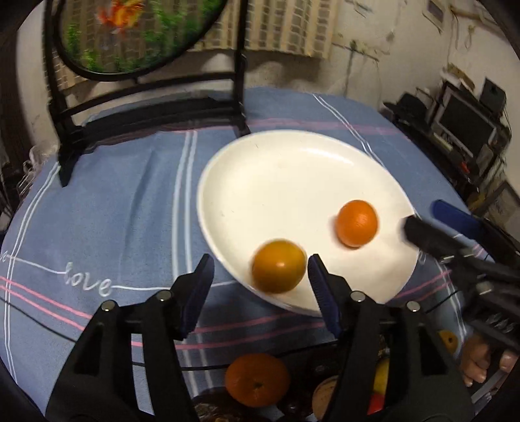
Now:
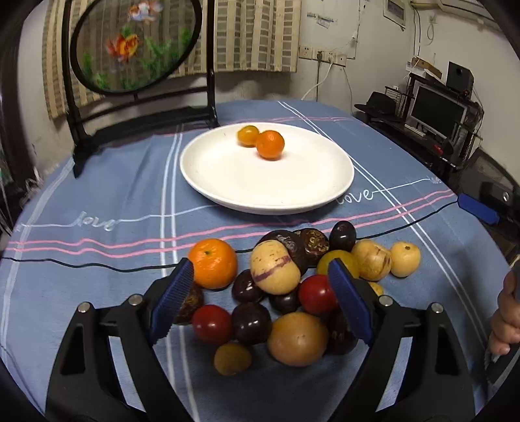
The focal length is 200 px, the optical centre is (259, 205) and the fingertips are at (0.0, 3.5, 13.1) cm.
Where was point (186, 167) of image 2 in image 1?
[207, 208]
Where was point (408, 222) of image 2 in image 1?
[449, 293]
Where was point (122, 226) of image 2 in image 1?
[121, 295]
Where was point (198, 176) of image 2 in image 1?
[223, 224]
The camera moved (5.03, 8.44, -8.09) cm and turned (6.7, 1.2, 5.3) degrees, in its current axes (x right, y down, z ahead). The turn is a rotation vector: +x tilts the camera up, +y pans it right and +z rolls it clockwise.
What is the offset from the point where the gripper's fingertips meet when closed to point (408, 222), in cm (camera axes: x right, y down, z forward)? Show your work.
Match in image 1: (449, 293)
Lens distortion: too large to triangulate
Estimated depth ≈ 22.2 cm
Right of the camera ≈ 20.8 cm
Down from the camera ≈ 2.4 cm
From the fingertips = (right, down, depth) - fingertips = (20.8, 2.4, 22.2) - (0.0, 3.5, 13.1) = (20.8, -1.1, 9.1) cm
Between the fingers? no
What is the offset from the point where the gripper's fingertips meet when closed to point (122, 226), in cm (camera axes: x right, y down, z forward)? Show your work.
Match in image 1: (121, 295)
Lens distortion: too large to triangulate
Estimated depth ≈ 20.5 cm
Right of the camera ≈ -17.0 cm
Down from the camera ≈ 2.6 cm
From the fingertips = (right, down, depth) - fingertips = (-17.0, 2.6, 20.5) - (0.0, 3.5, 13.1) = (-17.0, -0.9, 7.4) cm
Between the fingers? no
